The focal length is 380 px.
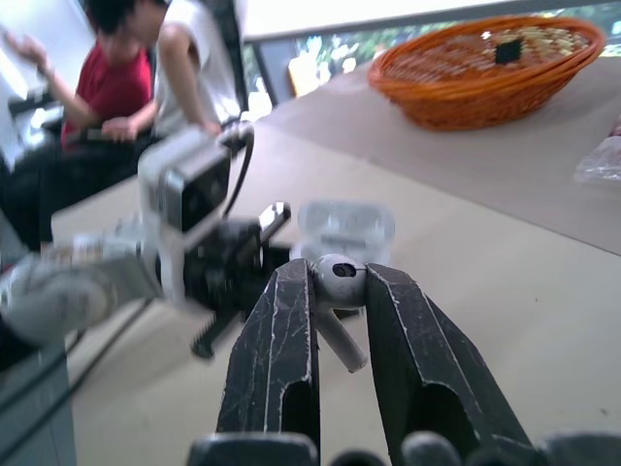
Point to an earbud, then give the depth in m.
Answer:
(340, 282), 0.095 m

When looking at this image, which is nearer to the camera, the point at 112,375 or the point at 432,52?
the point at 112,375

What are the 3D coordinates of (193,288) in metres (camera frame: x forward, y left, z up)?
(0.231, 0.072, -0.033)

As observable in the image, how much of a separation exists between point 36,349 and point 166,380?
0.317 ft

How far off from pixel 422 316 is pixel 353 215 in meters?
0.13

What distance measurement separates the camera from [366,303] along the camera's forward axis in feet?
0.31

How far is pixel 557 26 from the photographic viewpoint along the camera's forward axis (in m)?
0.47

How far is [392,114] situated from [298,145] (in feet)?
0.48

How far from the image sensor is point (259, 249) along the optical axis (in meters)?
0.24

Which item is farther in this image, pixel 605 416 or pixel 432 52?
pixel 432 52

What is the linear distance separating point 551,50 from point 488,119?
0.14 metres

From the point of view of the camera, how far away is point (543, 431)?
201mm

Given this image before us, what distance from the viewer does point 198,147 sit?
0.20m

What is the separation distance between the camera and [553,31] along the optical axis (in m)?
0.48

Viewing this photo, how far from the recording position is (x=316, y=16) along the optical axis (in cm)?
111.7

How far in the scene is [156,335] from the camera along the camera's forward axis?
335mm

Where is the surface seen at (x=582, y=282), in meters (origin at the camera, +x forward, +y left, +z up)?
(0.266, -0.193, -0.035)
